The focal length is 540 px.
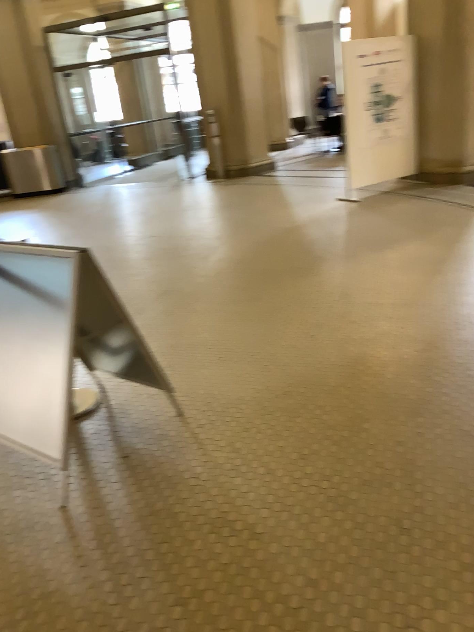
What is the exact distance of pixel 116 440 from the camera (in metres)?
2.66

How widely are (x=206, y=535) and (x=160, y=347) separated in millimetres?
1758

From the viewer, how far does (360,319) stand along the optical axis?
12.0 feet

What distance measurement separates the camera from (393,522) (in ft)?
6.45

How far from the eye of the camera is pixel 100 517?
2185mm

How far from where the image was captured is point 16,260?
2.40 meters

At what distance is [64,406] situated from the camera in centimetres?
226

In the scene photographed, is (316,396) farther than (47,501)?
Yes

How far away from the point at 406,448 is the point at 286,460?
0.52 meters

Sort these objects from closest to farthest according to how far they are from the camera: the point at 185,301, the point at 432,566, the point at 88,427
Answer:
the point at 432,566, the point at 88,427, the point at 185,301

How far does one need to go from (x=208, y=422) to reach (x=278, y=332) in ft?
3.51

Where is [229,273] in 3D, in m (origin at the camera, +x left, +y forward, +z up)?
(0.07, 4.89, 0.39)

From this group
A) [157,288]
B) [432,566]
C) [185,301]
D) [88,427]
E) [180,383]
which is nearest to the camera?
[432,566]

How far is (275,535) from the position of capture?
1979 millimetres

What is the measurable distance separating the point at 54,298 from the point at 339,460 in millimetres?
1384

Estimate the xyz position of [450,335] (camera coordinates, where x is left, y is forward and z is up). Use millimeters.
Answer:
(-1300, 3302, -115)

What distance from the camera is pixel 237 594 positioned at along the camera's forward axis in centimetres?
176

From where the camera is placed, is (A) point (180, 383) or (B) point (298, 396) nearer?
(B) point (298, 396)

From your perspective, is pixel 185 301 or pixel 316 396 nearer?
pixel 316 396

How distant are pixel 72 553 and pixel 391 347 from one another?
2.06 meters

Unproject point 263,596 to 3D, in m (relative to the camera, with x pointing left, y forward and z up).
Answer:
(-0.08, 1.74, -0.90)

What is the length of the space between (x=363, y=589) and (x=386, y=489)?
1.57 ft

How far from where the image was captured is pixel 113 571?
75.8 inches
